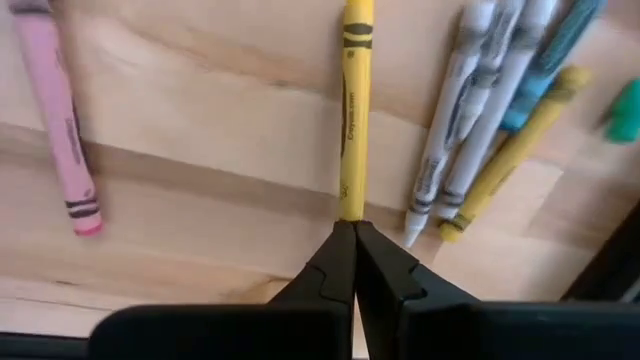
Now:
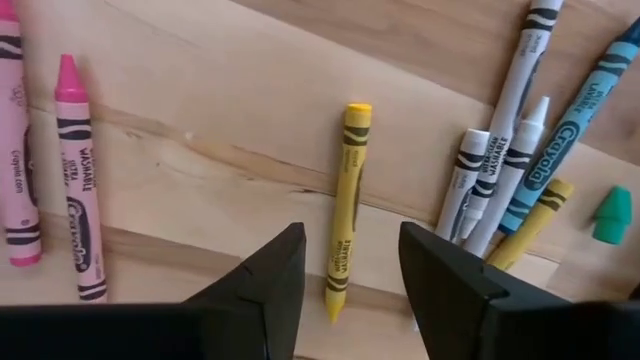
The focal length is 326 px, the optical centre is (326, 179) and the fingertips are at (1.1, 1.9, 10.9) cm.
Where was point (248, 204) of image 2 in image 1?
[214, 102]
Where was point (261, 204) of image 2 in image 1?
[230, 102]
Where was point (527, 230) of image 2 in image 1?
[531, 131]
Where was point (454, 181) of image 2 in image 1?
[451, 68]
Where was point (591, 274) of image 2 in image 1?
[600, 183]
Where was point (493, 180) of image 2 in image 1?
[496, 65]
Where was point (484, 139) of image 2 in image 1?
[488, 11]
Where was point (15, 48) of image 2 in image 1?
out of view
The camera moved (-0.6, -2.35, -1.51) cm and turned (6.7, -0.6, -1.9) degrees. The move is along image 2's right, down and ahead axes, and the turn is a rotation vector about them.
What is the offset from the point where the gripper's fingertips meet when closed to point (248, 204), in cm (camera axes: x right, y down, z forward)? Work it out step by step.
In image 1: (214, 102)
Lens distortion: small
With the camera's turn undone = (214, 102) rotated by (-6.7, 0.6, 1.9) degrees = (222, 138)
Parallax in y = 138 − 204 = -66 px
Pixels from centre = 138 − 179 = -41 px
Depth = (focal length × move down − pixels from centre × move ahead) / parallax = (326 × (-2.35) − (-41) × (-1.51)) / (-66) = (-766.1 − 61.91) / (-66) = -828.01 / (-66) = 12.5 cm
Right of the camera = (x − centre x) × depth / focal length = (248 − 326) × 12.5 / 326 = -3.0 cm
Down from the camera = (y − centre y) × depth / focal length = (204 − 179) × 12.5 / 326 = 1.0 cm
From the fingertips = (right, down, depth) − fingertips = (-3.0, 1.0, 12.5) − (1.1, 1.9, 10.9) = (-4.1, -0.9, 1.6) cm
Between the fingers? no
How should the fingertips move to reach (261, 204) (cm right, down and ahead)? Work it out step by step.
In image 1: (230, 102)
Lens distortion: small
With the camera's turn undone = (230, 102) rotated by (-6.7, 0.6, 1.9) degrees = (238, 139)
Parallax in y = 139 − 204 = -65 px
Pixels from centre = 139 − 179 = -40 px
Depth = (focal length × move down − pixels from centre × move ahead) / parallax = (326 × (-2.35) − (-40) × (-1.51)) / (-65) = (-766.1 − 60.4) / (-65) = -826.5 / (-65) = 12.7 cm
Right of the camera = (x − centre x) × depth / focal length = (261 − 326) × 12.7 / 326 = -2.5 cm
Down from the camera = (y − centre y) × depth / focal length = (204 − 179) × 12.7 / 326 = 1.0 cm
From the fingertips = (right, down, depth) − fingertips = (-2.5, 1.0, 12.7) − (1.1, 1.9, 10.9) = (-3.6, -0.9, 1.8) cm
Between the fingers? no
